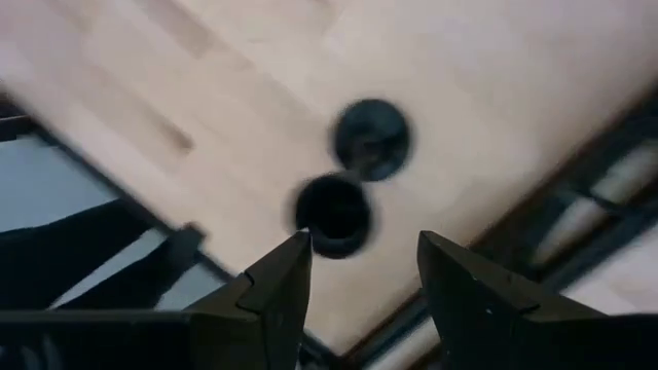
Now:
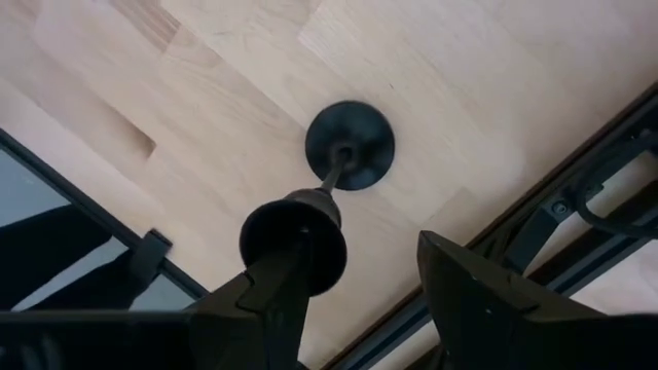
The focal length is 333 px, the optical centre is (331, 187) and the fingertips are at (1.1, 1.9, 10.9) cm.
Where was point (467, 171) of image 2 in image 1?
[479, 163]
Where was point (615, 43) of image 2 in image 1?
[621, 39]
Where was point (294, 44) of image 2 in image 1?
[319, 47]
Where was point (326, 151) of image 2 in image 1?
[350, 145]
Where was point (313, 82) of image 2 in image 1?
[336, 82]
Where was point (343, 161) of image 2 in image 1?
[366, 154]
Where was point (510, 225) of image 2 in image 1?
[524, 213]
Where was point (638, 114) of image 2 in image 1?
[644, 104]
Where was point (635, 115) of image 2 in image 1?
[642, 105]
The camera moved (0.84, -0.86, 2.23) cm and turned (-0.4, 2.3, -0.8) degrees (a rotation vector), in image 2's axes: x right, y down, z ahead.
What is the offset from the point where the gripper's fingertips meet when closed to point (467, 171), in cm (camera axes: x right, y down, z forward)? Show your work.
Match in image 1: (479, 163)
Lens distortion: small, but the shift is too small to rely on once the turn is undone
Depth ≈ 25.4 cm
Right of the camera = (x - centre x) × depth / focal length = (467 - 331) × 25.4 / 333 = 10.4 cm
Down from the camera = (y - centre y) × depth / focal length = (171 - 187) × 25.4 / 333 = -1.2 cm
From the fingertips = (right, down, depth) - fingertips = (10.4, -1.2, 25.4) - (1.1, 1.9, 10.9) = (9.3, -3.1, 14.5) cm
Between the fingers? no
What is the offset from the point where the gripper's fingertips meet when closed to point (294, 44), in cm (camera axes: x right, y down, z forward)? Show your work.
Match in image 1: (319, 47)
Lens distortion: small
With the camera's turn undone = (319, 47) rotated by (0.4, -2.3, 0.8) degrees = (308, 44)
Disparity in x = 308 - 294 = 14 px
Pixels from centre = 308 - 331 = -23 px
Depth = (focal length × move right - pixels from centre × move ahead) / disparity = (333 × 0.84 - (-23) × 2.23) / 14 = (279.72 - (-51.29)) / 14 = 331.01 / 14 = 23.6 cm
Right of the camera = (x - centre x) × depth / focal length = (294 - 331) × 23.6 / 333 = -2.6 cm
Down from the camera = (y - centre y) × depth / focal length = (44 - 187) × 23.6 / 333 = -10.1 cm
From the fingertips = (right, down, depth) - fingertips = (-2.6, -10.1, 23.6) - (1.1, 1.9, 10.9) = (-3.7, -12.0, 12.7) cm
Between the fingers? no
